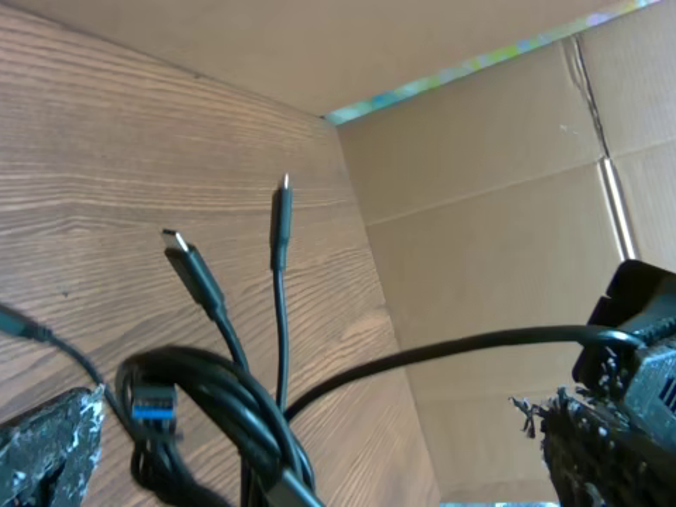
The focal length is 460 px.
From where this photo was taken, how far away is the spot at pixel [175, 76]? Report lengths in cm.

About 49.3 cm

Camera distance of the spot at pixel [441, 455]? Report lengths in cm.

About 93.8 cm

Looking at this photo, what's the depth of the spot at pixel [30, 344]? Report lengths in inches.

About 11.3 in

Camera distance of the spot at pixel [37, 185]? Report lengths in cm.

About 31.7 cm

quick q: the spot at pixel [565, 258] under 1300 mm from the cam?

Yes

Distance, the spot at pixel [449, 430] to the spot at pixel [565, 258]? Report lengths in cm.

About 40.5 cm

